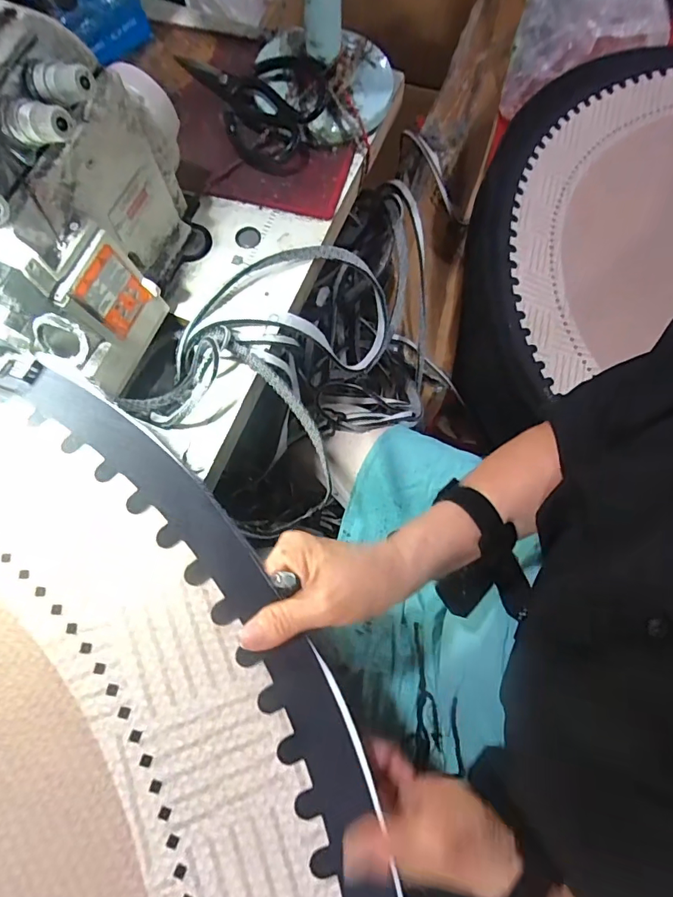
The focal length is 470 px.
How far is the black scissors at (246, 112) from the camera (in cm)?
51.9
